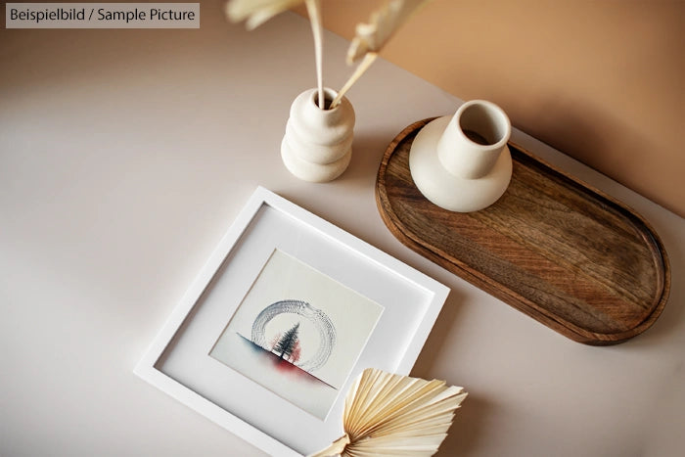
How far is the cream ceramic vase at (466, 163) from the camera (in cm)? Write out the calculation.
Edges: (466, 101), (466, 212)
Real span: about 13.8 cm
Span in the image = 212 - 101 = 111 px
Focal length: about 550 px
Distance = focal length * real span / span in the image = 550 * 13.8 / 111 = 68.4 cm
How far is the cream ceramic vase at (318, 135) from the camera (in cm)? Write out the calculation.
Edges: (315, 89), (315, 183)
Real span: about 11.1 cm
Span in the image = 183 - 89 = 94 px
Distance = focal length * real span / span in the image = 550 * 11.1 / 94 = 64.9 cm
